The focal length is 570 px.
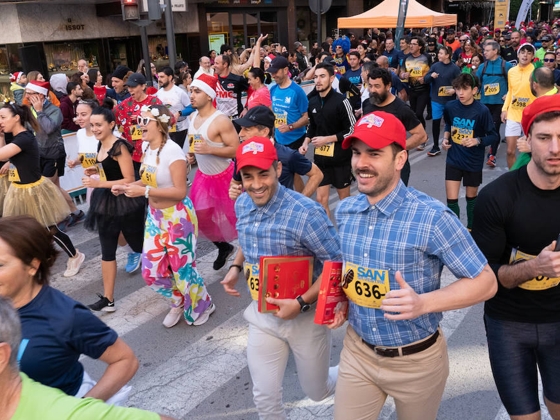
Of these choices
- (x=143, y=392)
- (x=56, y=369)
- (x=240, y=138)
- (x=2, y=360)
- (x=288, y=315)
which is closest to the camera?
(x=2, y=360)

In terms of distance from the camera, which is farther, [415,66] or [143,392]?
[415,66]

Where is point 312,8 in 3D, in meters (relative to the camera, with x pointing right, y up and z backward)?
(0.71, 4.51, -12.63)

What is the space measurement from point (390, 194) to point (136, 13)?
9.71 meters

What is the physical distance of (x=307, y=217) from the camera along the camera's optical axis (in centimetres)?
305

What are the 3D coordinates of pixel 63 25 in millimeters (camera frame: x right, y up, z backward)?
(-5802, 4940, -15056)

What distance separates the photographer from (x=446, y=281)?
5.95 metres

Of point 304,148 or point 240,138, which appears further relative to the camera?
point 304,148

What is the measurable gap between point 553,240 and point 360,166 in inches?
38.4

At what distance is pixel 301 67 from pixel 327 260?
14215mm

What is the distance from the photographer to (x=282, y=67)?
25.5ft

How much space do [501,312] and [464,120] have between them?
409cm

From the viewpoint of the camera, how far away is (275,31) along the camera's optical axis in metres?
24.4

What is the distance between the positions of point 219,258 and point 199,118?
5.43ft

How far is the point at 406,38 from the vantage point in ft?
56.6

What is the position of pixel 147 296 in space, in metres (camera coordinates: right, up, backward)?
(-1.41, -0.92, -6.05)

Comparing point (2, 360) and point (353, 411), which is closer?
point (2, 360)

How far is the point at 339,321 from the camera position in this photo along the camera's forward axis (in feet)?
9.10

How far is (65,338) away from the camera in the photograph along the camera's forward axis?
92.5 inches

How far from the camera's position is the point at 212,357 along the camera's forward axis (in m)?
4.78

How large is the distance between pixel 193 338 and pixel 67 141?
19.4 ft

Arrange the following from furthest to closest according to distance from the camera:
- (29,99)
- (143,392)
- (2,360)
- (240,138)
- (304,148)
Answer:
1. (29,99)
2. (304,148)
3. (240,138)
4. (143,392)
5. (2,360)

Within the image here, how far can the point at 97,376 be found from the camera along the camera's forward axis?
4520 millimetres
